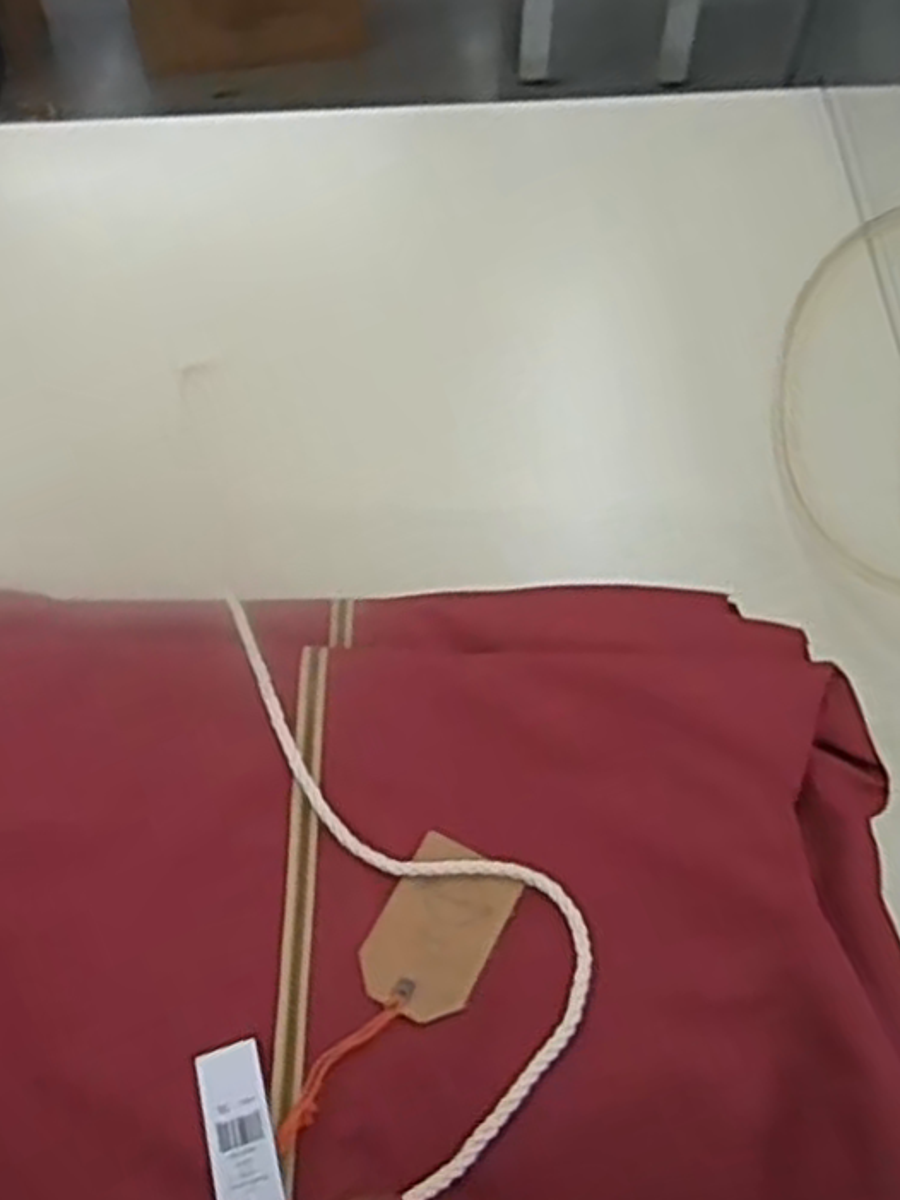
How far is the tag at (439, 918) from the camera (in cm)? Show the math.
Edges: (471, 849), (384, 1006)
True size ≈ 9.6 cm
Size in pixels = √((471 - 384)² + (1006 - 849)²) = 179 px
Focal length ≈ 1160 px
Distance = focal length · true size / size in pixels = 1160 · 9.6 / 179 = 62.2 cm
